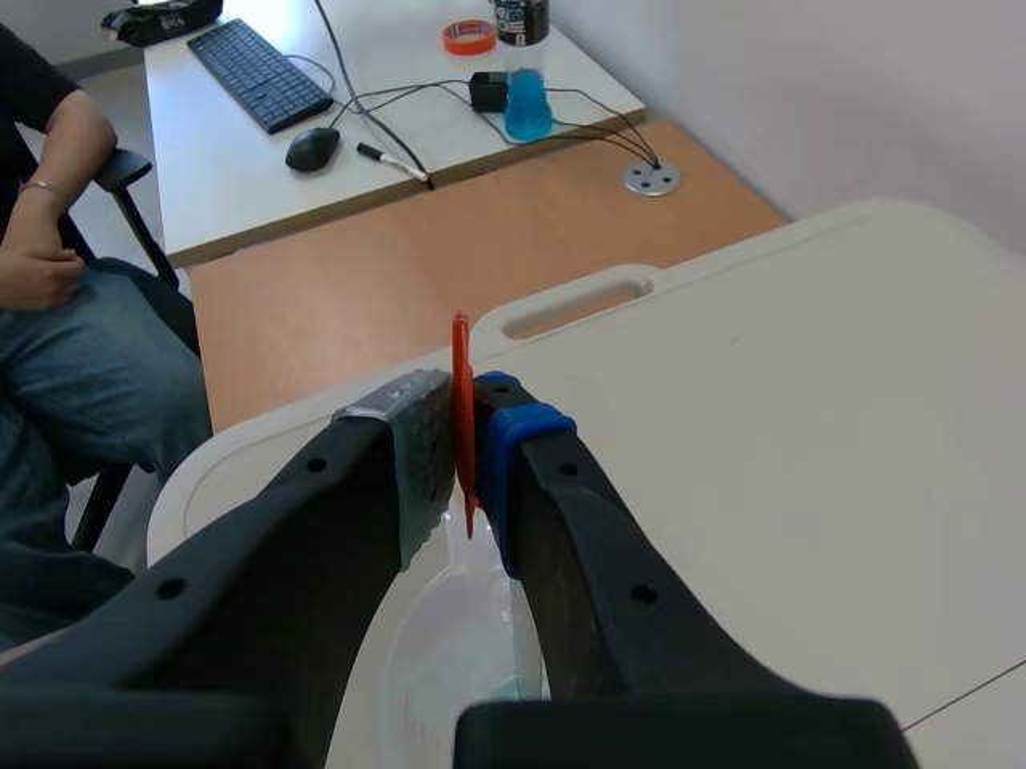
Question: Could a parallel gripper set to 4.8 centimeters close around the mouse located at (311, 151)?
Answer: nope

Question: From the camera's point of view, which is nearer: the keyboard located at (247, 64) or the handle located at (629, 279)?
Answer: the handle

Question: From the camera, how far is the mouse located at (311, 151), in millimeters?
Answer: 881 millimeters

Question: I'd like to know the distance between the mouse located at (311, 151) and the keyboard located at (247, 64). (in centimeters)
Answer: 35 centimeters

